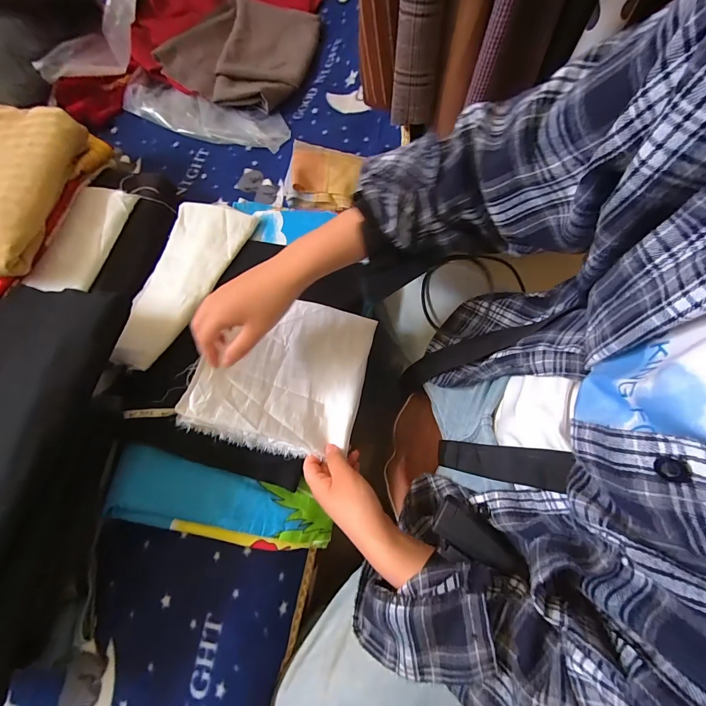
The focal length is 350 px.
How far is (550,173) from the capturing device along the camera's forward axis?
0.823 ft

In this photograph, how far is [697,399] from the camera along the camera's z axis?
17.4 centimetres

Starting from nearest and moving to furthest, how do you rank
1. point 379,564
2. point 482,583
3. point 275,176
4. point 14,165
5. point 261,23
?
point 482,583 < point 379,564 < point 14,165 < point 275,176 < point 261,23

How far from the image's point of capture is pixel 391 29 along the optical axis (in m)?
0.485

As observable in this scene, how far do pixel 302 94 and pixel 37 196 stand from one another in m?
0.511

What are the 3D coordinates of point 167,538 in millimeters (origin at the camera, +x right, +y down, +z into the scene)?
(-220, 220, 411)

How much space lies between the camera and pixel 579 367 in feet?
0.967

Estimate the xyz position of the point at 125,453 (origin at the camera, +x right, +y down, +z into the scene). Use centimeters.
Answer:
(-26.1, 11.6, 39.8)

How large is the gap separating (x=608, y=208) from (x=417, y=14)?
1.422 feet

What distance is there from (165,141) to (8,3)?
0.310m

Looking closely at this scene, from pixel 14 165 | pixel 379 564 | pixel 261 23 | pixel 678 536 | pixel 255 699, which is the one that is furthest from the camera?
pixel 261 23

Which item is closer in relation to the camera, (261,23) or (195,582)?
(195,582)

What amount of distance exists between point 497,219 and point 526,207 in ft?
0.077

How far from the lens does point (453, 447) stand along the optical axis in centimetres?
40.8

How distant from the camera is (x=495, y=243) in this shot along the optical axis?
0.344 meters

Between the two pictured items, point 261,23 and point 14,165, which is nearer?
point 14,165

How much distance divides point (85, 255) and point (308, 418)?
1.307ft

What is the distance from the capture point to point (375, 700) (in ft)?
1.121

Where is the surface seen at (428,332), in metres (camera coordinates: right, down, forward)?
(0.100, -0.027, 0.474)

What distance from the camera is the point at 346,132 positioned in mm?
652

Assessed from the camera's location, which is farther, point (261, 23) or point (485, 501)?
point (261, 23)

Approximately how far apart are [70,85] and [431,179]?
747 millimetres

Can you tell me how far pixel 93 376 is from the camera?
34.9 cm
